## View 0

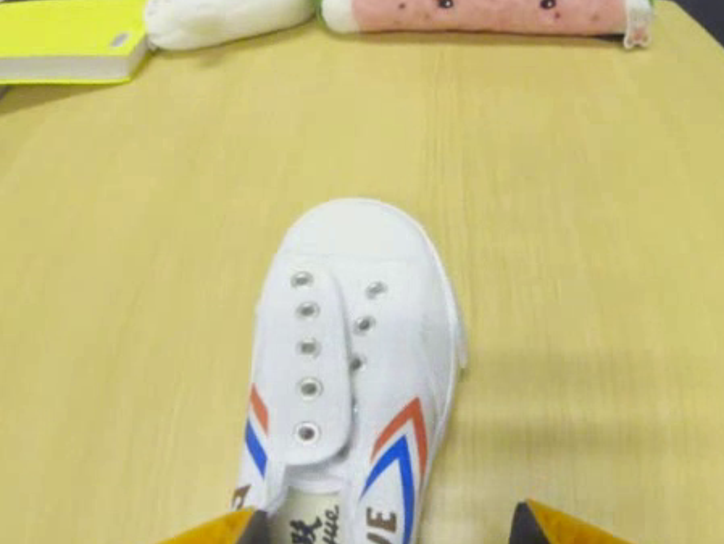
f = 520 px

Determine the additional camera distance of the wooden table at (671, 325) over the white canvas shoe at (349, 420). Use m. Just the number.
0.055
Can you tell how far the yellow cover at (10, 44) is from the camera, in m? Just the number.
0.424
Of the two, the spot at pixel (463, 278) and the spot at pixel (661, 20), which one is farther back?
spot at pixel (661, 20)
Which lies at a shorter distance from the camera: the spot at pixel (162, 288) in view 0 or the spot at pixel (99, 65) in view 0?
spot at pixel (162, 288) in view 0
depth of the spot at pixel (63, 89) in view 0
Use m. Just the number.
0.479
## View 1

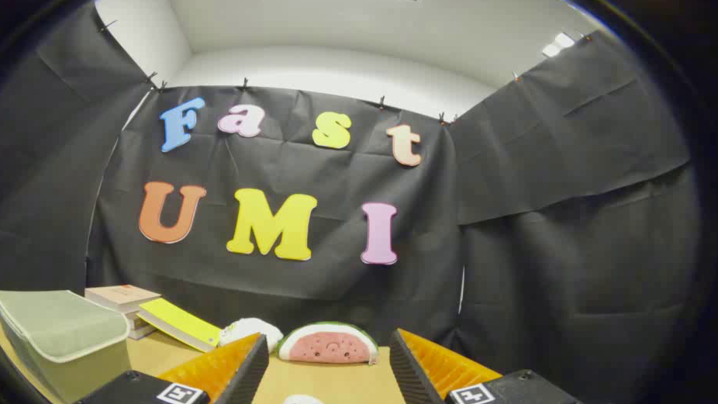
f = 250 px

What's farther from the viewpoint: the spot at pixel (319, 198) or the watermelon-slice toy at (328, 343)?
spot at pixel (319, 198)
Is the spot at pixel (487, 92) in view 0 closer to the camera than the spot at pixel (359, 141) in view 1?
yes
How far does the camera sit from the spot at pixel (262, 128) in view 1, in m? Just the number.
1.210
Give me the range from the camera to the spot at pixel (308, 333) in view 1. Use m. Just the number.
0.576
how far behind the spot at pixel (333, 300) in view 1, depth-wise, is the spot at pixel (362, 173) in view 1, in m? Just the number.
0.288
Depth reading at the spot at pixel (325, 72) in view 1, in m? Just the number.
1.612
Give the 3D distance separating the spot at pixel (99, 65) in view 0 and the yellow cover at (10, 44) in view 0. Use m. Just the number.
0.143
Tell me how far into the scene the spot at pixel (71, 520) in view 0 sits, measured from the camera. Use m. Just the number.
0.195
